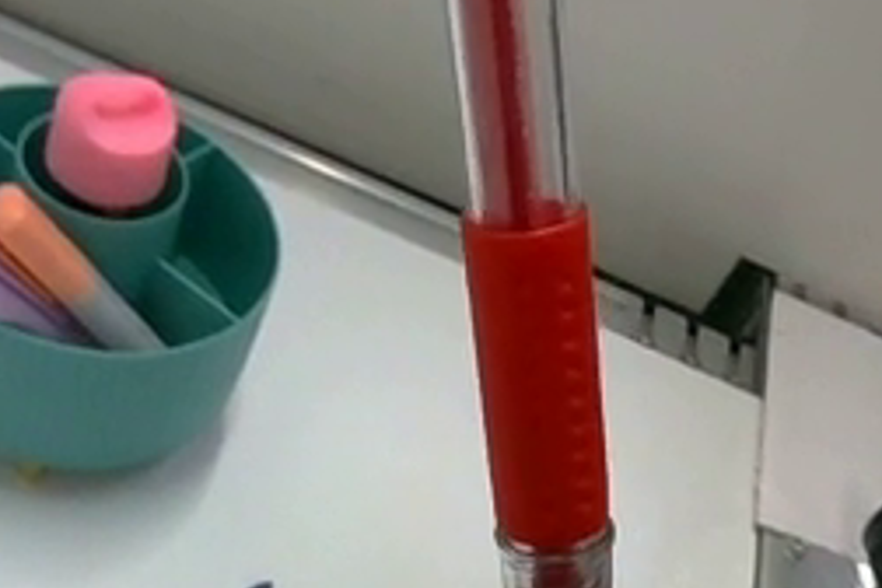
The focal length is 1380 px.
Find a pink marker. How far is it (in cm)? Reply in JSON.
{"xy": [110, 138], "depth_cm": 48.6}
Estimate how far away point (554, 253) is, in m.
0.107
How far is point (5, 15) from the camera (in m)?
0.788
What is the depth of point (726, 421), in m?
0.776
